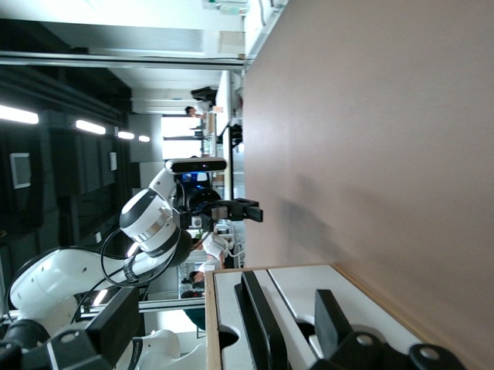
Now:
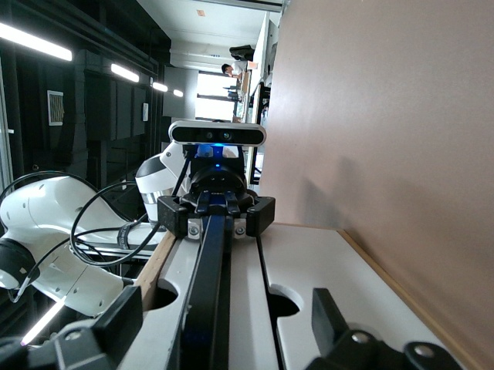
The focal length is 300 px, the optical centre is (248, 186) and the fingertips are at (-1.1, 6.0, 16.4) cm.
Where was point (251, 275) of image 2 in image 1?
[281, 312]
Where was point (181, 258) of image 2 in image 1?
[226, 307]
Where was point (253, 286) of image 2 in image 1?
[286, 319]
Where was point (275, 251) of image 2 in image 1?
[286, 284]
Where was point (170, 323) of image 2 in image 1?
[244, 353]
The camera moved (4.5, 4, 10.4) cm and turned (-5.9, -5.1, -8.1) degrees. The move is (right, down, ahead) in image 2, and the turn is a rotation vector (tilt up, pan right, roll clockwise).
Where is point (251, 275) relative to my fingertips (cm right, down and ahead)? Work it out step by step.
Same point in image 1: (281, 312)
Lens distortion: small
Corrected for the turn = (281, 312) rotated by (5.9, 5.1, 8.1) degrees = (291, 283)
Parallax in x = 291 - 251 = 40 px
Pixels from centre = 291 - 248 = 43 px
Depth = (focal length * move right - pixels from centre * move ahead) / parallax = (300 * 4.5 - 43 * 10.4) / 40 = (1350 - 447.2) / 40 = 902.8 / 40 = 22.6 cm
Right of the camera = (x - centre x) * depth / focal length = (251 - 248) * 22.6 / 300 = 0.2 cm
Down from the camera = (y - centre y) * depth / focal length = (275 - 186) * 22.6 / 300 = 6.7 cm
Offset = (right, down, depth) - fingertips = (0.2, 6.7, 22.6) - (-1.1, 6.0, 16.4) = (1.3, 0.7, 6.2) cm
Between the fingers? no
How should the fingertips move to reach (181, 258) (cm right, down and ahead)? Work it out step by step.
Same point in image 1: (226, 307)
Lens distortion: small
Corrected for the turn = (226, 307) rotated by (5.9, 5.1, 8.1) degrees = (239, 270)
Parallax in x = 239 - 181 = 58 px
Pixels from centre = 239 - 248 = -9 px
Depth = (focal length * move right - pixels from centre * move ahead) / parallax = (300 * 4.5 - (-9) * 10.4) / 58 = (1350 - (-93.6)) / 58 = 1443.6 / 58 = 24.9 cm
Right of the camera = (x - centre x) * depth / focal length = (181 - 248) * 24.9 / 300 = -5.6 cm
Down from the camera = (y - centre y) * depth / focal length = (258 - 186) * 24.9 / 300 = 6.0 cm
Offset = (right, down, depth) - fingertips = (-5.6, 6.0, 24.9) - (-1.1, 6.0, 16.4) = (-4.5, 0.0, 8.5) cm
Between the fingers? no
